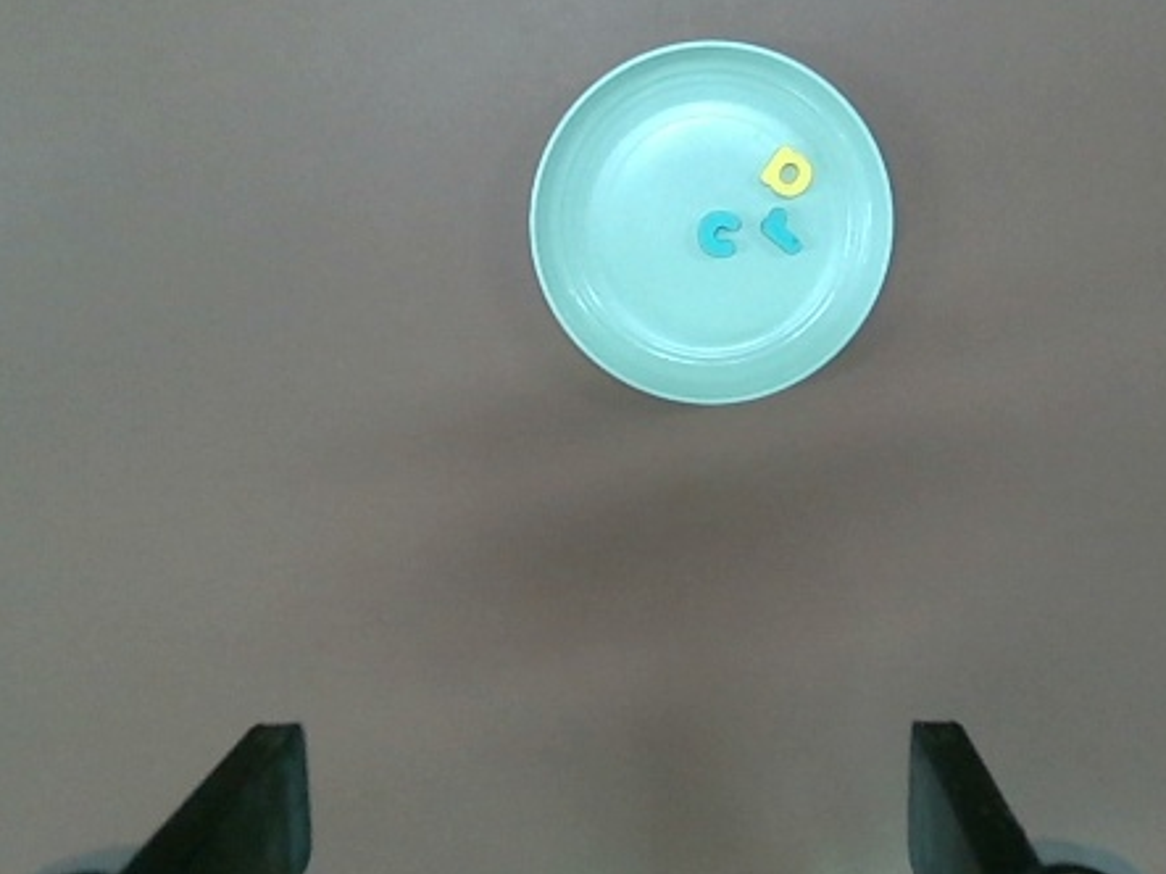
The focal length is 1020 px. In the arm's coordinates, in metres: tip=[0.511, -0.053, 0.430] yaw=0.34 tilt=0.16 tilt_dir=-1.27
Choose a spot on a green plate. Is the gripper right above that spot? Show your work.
Green plate: at (643, 243)
Going straight down, the gripper lands at: (662, 281)
Error right in the image ~ -0.010 m
Error up in the image ~ 0.022 m
Image right, in the arm's axes = (cos(yaw), sin(yaw)) = (cos(0.34), sin(0.34)) = (0.943, 0.333)
Image up, in the arm's axes = (-sin(yaw), cos(yaw)) = (-0.333, 0.943)
Move = error right * image right + error up * image up = -0.010 * (0.943, 0.333) + 0.022 * (-0.333, 0.943) = (-0.017, 0.017) m
Goal = tip + move = (0.511, -0.053) + (-0.017, 0.017) = (0.494, -0.036) m
Distance to move = sqrt((-0.017)**2 + 0.017**2) = 0.024 m
Lined up (within 0.02 m)? 0.024 >= 0.02, so no
